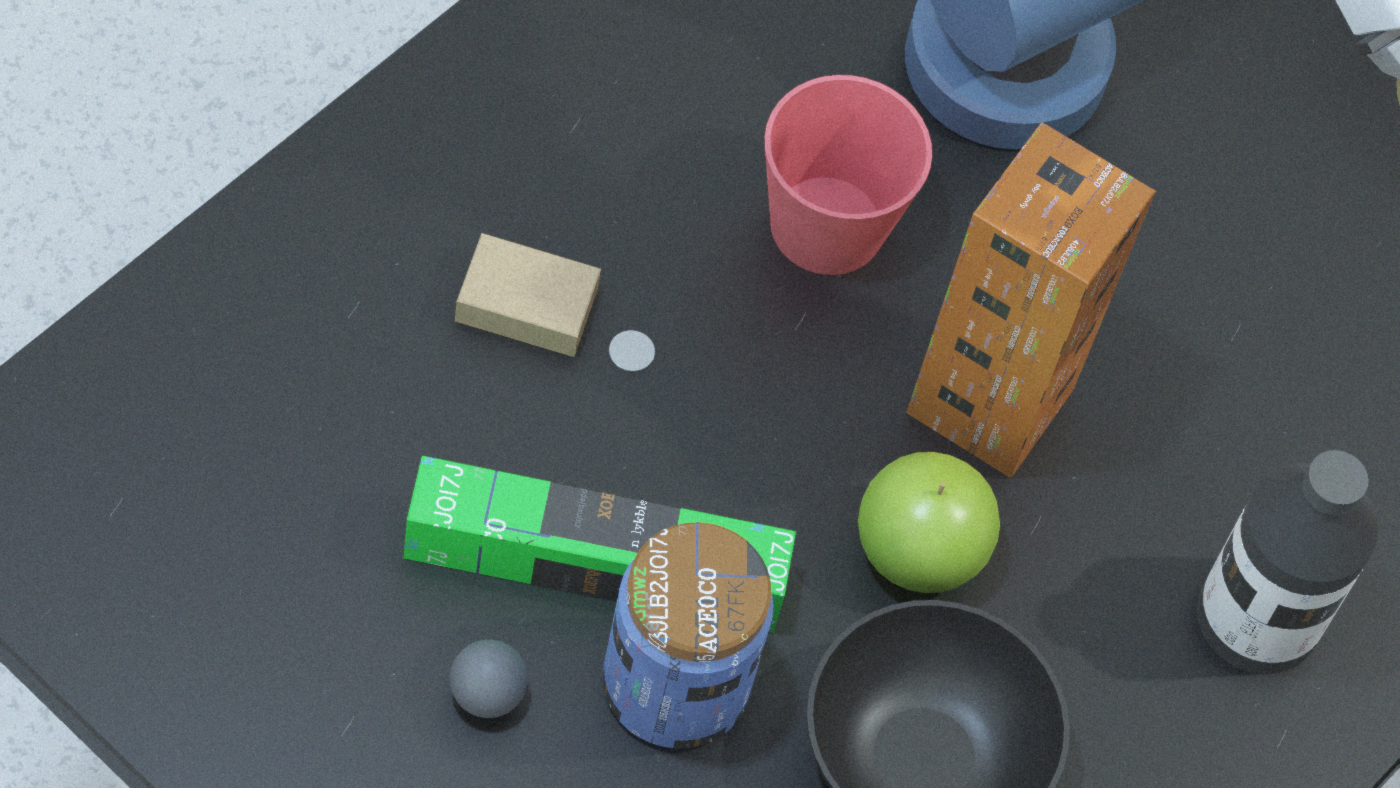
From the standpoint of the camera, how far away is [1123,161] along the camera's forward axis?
210.6 centimetres

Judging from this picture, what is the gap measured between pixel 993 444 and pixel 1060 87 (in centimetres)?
22.7

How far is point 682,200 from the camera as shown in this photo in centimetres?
206.2

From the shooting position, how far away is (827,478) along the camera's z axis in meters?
1.99

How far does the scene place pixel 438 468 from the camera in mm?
1914

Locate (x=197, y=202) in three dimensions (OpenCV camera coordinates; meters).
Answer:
(-0.396, -0.151, 2.919)

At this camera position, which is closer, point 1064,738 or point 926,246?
point 1064,738

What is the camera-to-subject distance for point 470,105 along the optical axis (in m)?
2.08

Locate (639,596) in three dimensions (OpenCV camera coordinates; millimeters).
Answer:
(-30, 99, 1811)

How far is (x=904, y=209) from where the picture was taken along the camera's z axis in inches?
78.51

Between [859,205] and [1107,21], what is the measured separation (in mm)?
182

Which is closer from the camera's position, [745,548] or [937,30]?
[745,548]

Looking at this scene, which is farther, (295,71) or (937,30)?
(295,71)

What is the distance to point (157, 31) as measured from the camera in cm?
299.0

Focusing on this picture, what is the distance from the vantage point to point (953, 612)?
6.263ft

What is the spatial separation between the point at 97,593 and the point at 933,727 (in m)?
0.44

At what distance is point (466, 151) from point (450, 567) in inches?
10.11
